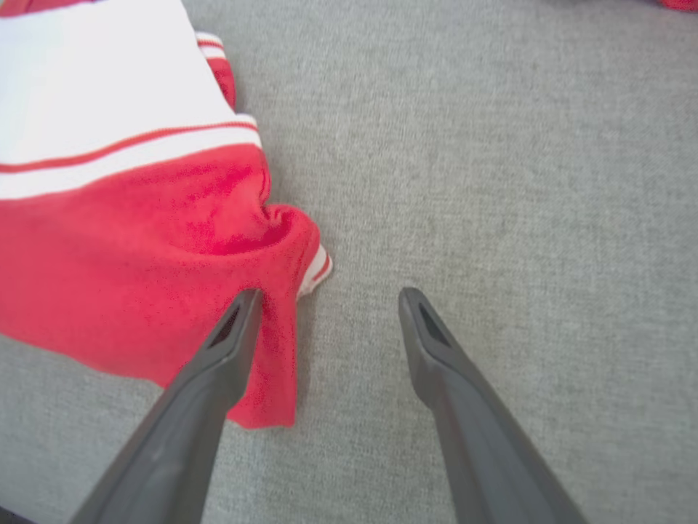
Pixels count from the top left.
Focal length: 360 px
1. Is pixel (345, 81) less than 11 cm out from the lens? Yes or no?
No.
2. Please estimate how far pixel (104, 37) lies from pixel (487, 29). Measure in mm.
About 165 mm.
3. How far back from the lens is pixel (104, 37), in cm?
About 14.2 cm.
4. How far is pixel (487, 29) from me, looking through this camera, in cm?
About 15.6 cm.
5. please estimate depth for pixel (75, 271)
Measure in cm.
About 11.3 cm.
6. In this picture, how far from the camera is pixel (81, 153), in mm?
About 121 mm.
